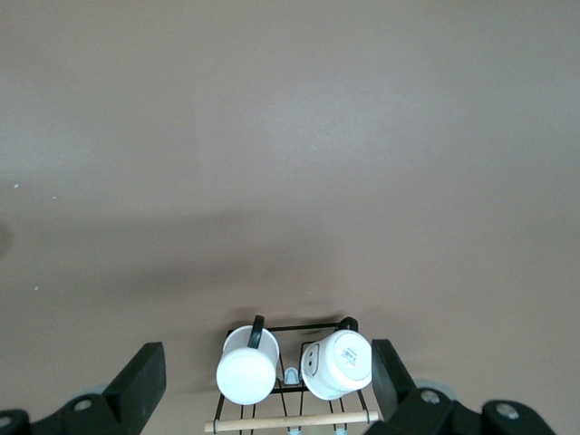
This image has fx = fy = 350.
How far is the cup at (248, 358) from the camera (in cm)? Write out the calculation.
Physical span ≈ 12.7 cm
Endpoints: (241, 404), (256, 316)
Apparent span = sqrt((256 - 241)^2 + (404 - 316)^2) = 89 px
Distance from the camera = focal length * physical span / apparent span = 350 * 12.7 / 89 = 49.9 cm
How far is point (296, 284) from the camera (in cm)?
64.0
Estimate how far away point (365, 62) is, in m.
0.579
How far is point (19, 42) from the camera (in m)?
0.555
